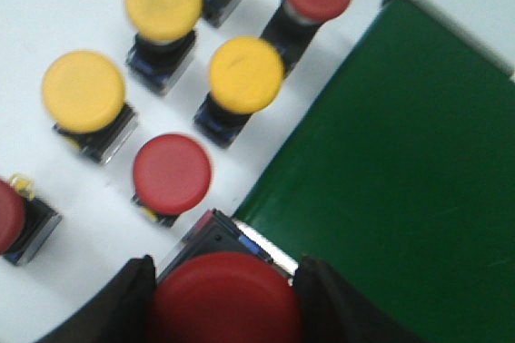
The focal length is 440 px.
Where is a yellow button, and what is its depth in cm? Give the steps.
Position in the image: (84, 86)
Edge pixels: (61, 56), (106, 124)
Size in pixels = √((106 - 61)² + (124 - 56)²) = 82 px
True size ≈ 3.9 cm
Distance from the camera = focal length × true size / size in pixels = 440 × 3.9 / 82 = 20.9 cm
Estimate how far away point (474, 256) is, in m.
0.231
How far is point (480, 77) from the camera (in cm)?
24.6
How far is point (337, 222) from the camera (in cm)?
22.3
